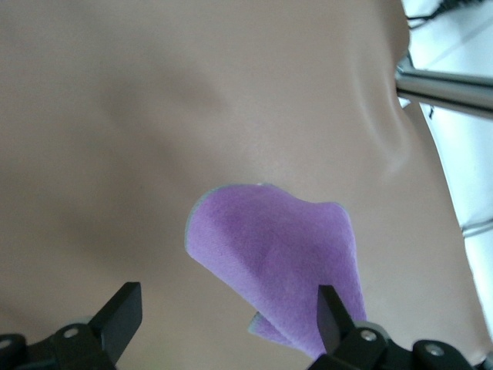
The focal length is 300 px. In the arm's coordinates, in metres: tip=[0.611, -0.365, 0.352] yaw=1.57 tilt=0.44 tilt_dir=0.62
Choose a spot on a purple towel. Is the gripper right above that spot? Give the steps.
Purple towel: pixel (273, 244)
Spot straight below the gripper: (218, 262)
Offset right in the image: about 0.034 m
Offset up in the image: about 0.013 m
Image right, in the arm's axes = (cos(yaw), sin(yaw)) = (cos(1.57), sin(1.57)) = (0.001, 1.000)
Image up, in the arm's axes = (-sin(yaw), cos(yaw)) = (-1.000, 0.001)
Move = offset right * image right + offset up * image up = 0.034 * (0.001, 1.000) + 0.013 * (-1.000, 0.001) = (-0.013, 0.034) m
Target = tip + move = (0.611, -0.365) + (-0.013, 0.034) = (0.598, -0.331) m
Length of the move = sqrt((-0.013)^2 + 0.034^2) = 0.036 m
Lined up (within 0.02 m)? 0.036 >= 0.02, so no
